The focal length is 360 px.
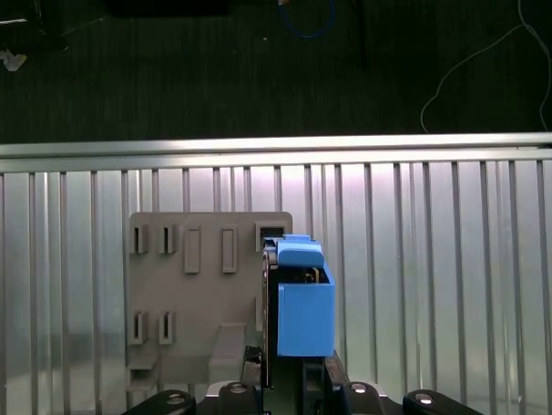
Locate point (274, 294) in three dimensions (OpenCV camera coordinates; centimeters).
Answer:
(-0.1, 3.0, 12.7)

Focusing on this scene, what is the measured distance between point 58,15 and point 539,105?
1773mm

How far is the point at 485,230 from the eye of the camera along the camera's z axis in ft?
1.590

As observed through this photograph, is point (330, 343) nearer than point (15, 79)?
Yes

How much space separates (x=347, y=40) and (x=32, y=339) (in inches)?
50.32

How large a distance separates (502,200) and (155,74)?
116.2 cm

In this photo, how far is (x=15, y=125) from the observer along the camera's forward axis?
123.8 cm

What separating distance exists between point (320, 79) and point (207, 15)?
0.462 m

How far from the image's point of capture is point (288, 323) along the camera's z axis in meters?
0.119

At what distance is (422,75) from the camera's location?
4.303ft

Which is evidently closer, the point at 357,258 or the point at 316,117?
the point at 357,258

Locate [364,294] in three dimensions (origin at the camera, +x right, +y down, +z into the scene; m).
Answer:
(0.117, 0.114, 0.474)

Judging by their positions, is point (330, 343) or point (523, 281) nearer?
point (330, 343)

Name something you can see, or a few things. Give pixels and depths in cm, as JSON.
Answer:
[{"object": "grey fixture plate", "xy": [197, 285], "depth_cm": 45.1}]

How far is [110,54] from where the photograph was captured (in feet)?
4.117

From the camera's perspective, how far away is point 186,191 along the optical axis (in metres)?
0.464

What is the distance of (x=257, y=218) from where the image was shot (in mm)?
458

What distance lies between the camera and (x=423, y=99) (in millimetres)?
1309
